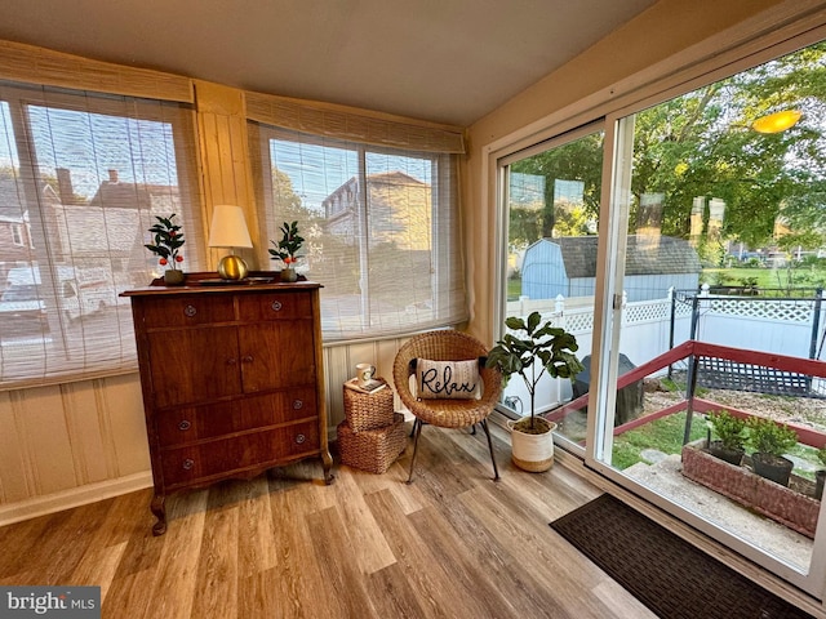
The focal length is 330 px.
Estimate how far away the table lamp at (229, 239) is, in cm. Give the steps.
Edges: (234, 205), (227, 280)
Real size ≈ 38.7 cm
Size in the image = √((234 − 227)² + (280 − 205)²) = 75 px
Depth = focal length × real size ÷ size in the image = 330 × 38.7 ÷ 75 = 170.3 cm
